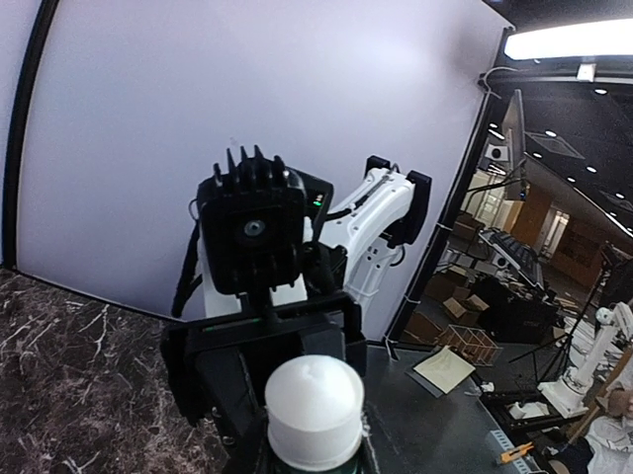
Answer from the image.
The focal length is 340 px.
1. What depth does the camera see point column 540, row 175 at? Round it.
3.91 metres
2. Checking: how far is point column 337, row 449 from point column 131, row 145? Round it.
0.70 metres
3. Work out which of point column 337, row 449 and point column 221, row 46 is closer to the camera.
point column 337, row 449
